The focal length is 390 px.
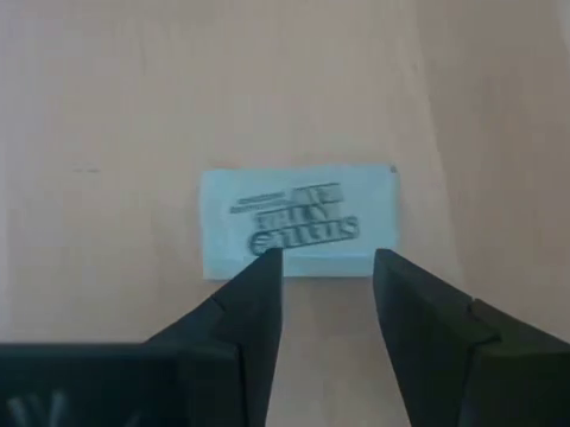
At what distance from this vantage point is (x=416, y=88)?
125 millimetres

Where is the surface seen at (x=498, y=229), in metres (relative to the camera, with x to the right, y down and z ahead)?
(0.066, 0.005, 0.119)

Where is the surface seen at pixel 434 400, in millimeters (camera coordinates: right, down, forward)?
(27, 34, 70)

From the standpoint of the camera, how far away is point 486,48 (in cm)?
12.7

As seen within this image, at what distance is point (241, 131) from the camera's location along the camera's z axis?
0.123m

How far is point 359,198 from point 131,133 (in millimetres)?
75

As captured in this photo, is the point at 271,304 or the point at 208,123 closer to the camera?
the point at 271,304

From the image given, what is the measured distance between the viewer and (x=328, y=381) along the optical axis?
11.3 centimetres

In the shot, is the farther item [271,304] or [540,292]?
[540,292]

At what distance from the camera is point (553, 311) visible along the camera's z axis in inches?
4.55

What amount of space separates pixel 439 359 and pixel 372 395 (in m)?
0.054

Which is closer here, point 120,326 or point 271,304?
point 271,304

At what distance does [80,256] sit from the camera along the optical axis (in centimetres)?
11.9

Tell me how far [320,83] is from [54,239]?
0.097 metres

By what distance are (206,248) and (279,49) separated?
0.227ft

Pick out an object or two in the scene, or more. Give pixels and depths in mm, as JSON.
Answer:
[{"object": "small flat green-and-white packet", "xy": [301, 222], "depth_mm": 119}]

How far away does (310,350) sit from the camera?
115mm

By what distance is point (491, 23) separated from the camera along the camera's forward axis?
0.128 metres
